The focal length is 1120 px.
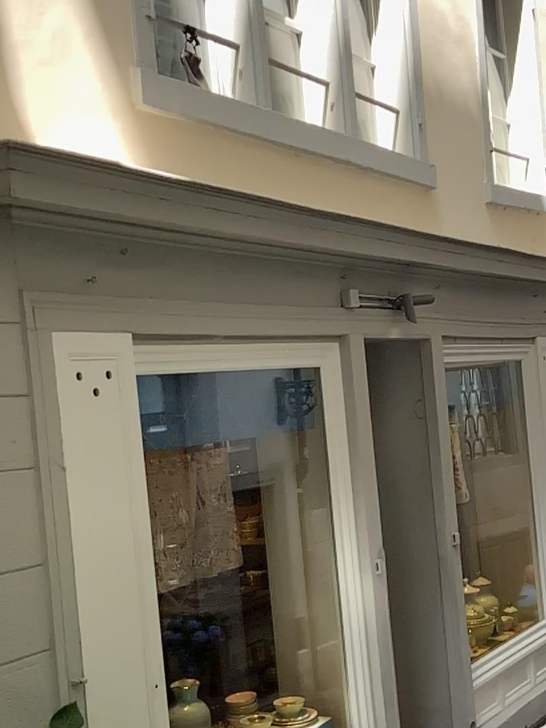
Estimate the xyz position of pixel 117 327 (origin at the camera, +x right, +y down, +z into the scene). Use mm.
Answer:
(-539, -124, 3935)

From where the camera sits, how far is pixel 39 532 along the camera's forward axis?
355 cm

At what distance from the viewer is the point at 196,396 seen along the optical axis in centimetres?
451

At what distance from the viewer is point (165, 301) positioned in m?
4.19

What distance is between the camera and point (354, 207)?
16.4 ft

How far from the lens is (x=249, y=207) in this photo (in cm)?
429

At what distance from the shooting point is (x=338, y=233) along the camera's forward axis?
4792mm

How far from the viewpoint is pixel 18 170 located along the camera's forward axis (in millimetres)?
3409

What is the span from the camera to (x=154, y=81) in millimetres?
4344

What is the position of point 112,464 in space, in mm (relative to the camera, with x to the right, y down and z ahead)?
(-541, 340, 3787)

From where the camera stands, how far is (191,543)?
495 cm
